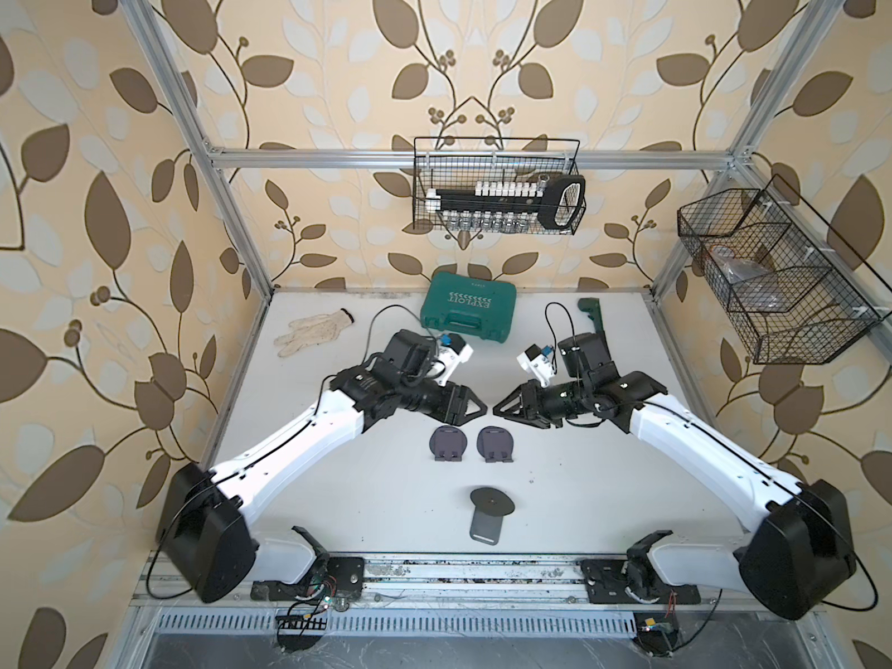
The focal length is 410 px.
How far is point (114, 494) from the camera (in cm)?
70.4
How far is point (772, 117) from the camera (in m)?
0.839
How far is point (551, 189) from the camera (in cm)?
82.4
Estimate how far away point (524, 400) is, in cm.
70.2
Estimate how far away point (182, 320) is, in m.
0.879
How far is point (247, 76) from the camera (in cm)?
82.1
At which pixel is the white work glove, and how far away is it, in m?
(318, 329), 1.127 m
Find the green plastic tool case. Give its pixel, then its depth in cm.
(451, 300), 113.5 cm
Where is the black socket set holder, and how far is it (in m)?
(494, 205), 0.855 m
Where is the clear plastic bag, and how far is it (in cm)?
(754, 287), 71.5 cm
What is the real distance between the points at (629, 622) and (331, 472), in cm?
78.8
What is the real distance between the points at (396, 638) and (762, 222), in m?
1.047
